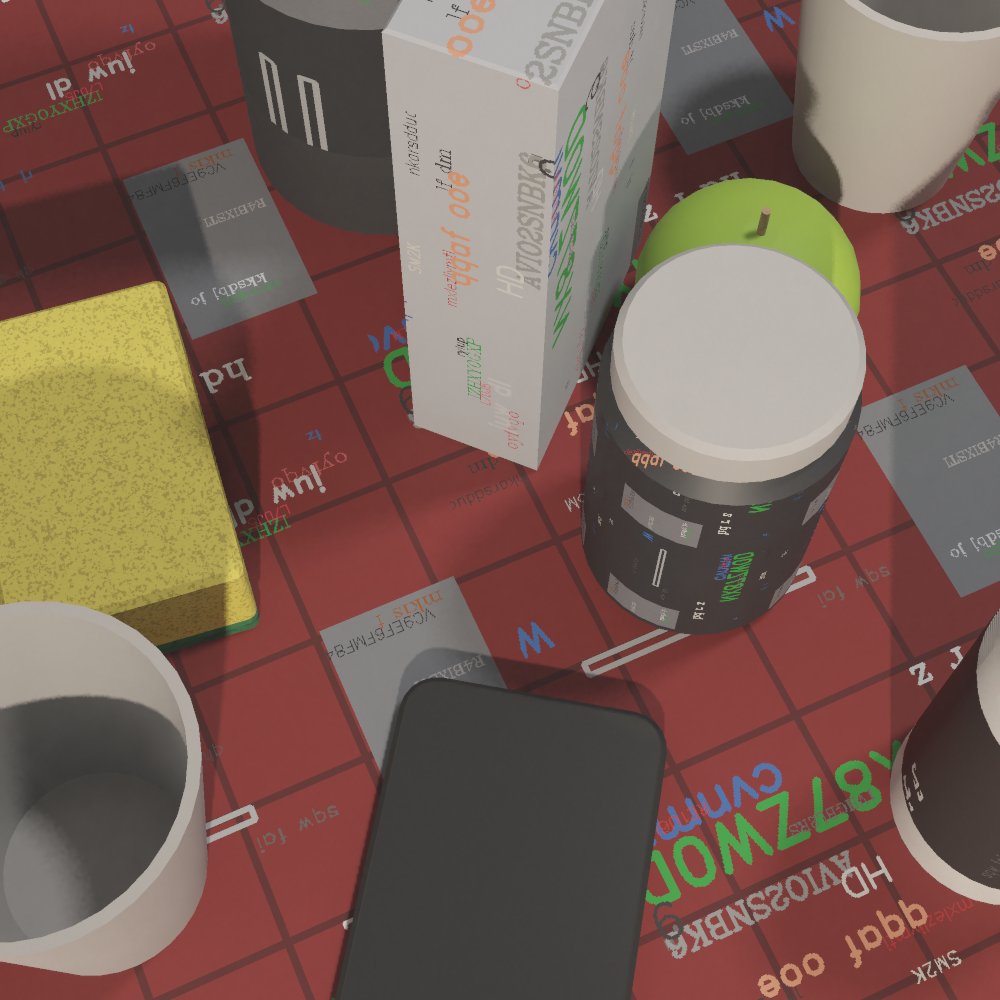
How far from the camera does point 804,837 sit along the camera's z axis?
0.452 meters

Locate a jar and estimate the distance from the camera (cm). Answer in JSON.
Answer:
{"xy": [718, 434], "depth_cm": 38.1}

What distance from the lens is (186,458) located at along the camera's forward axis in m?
0.457

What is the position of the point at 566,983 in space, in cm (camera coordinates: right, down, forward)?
(1.7, 12.3, 42.6)

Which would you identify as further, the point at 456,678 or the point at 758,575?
the point at 456,678

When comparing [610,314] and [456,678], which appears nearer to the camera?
[456,678]

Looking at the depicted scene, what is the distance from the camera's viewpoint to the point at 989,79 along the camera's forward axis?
1.555 feet

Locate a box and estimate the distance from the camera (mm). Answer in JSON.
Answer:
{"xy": [517, 198], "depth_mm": 382}

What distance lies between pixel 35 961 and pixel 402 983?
0.099 metres

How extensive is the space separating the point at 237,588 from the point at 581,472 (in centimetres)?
11.1

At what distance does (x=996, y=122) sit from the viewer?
1.826 feet

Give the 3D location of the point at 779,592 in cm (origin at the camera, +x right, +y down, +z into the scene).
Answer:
(7.8, 2.6, 46.5)

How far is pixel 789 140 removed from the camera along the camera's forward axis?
1.814ft

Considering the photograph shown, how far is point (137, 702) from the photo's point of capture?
409mm

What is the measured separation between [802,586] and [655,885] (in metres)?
0.098

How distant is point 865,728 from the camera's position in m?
0.465

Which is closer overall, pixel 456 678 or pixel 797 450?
pixel 797 450

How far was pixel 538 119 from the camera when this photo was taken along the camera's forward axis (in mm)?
354

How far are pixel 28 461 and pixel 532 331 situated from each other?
0.469 ft
